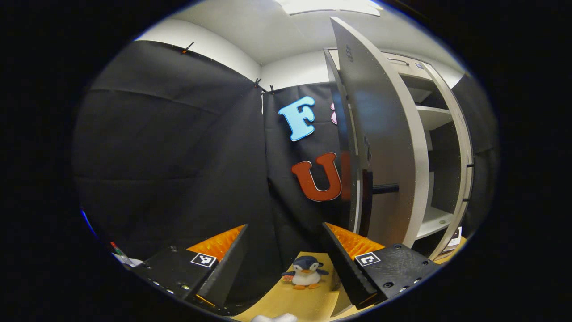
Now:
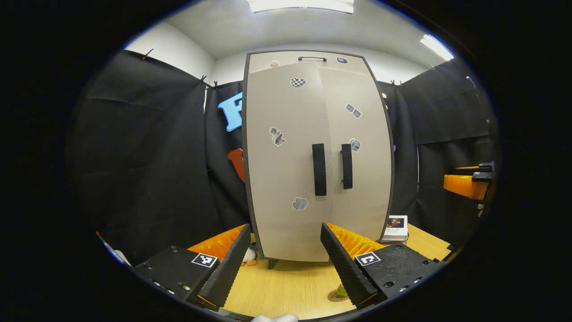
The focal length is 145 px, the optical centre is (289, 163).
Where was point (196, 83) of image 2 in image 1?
[251, 86]
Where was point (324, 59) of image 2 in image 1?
[407, 63]
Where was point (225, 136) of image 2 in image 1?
[288, 146]
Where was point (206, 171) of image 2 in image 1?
[266, 184]
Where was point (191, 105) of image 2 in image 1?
[248, 110]
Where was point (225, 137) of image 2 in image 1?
[289, 147]
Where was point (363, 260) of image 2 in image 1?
on the gripper
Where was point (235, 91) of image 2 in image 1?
[296, 96]
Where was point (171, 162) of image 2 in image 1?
[227, 174]
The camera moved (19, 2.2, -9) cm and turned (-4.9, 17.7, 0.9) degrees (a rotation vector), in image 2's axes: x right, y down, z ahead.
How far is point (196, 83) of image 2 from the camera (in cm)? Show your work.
Match in image 1: (251, 86)
Lens distortion: too large to triangulate
Depth ≈ 74.3 cm
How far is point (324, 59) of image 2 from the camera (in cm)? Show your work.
Match in image 1: (407, 63)
Lens distortion: too large to triangulate
Depth ≈ 39.5 cm
